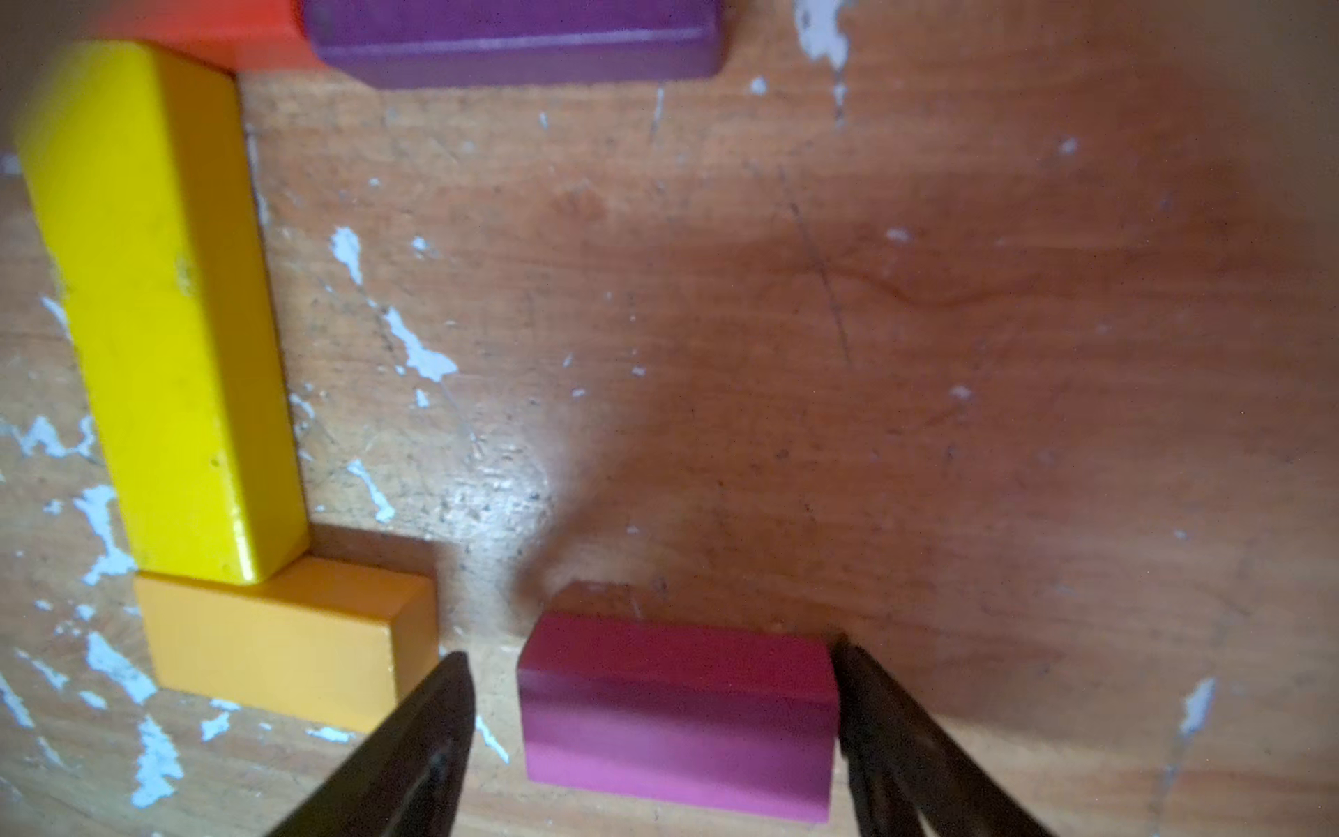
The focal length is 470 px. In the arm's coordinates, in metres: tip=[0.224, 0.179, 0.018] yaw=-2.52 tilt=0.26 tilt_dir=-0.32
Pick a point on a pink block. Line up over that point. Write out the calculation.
Pink block: pixel (674, 711)
Going straight down, the gripper lands at: (658, 676)
Gap right in the image ≈ 0.004 m
Gap up in the image ≈ 0.001 m
Image right, in the arm's axes = (cos(yaw), sin(yaw)) = (cos(-2.52), sin(-2.52)) = (-0.813, -0.582)
Image up, in the arm's axes = (-sin(yaw), cos(yaw)) = (0.582, -0.813)
Move = gap right × image right + gap up × image up = 0.004 × (-0.813, -0.582) + 0.001 × (0.582, -0.813) = (-0.003, -0.003) m
Target = tip + move = (0.224, 0.179) + (-0.003, -0.003) = (0.221, 0.176) m
Distance to move = √((-0.003)² + (-0.003)²) = 0.004 m
Lined up before the move (within 0.02 m)? 0.004 < 0.02, so yes
